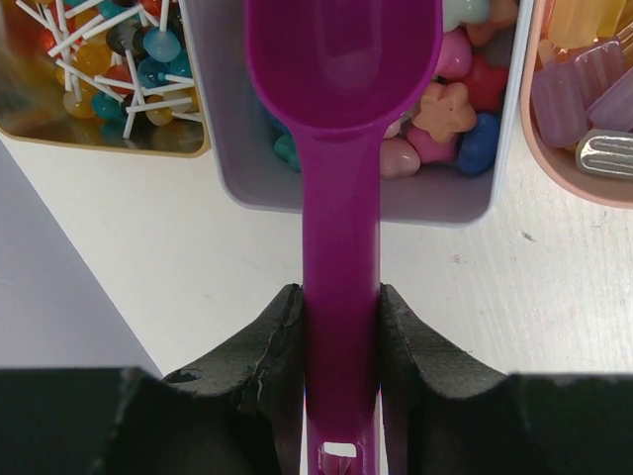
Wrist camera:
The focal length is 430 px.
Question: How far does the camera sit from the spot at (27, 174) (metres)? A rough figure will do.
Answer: 0.29

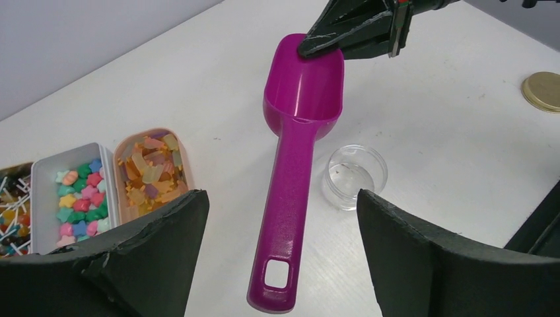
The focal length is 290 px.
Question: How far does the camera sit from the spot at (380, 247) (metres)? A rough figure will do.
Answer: 0.11

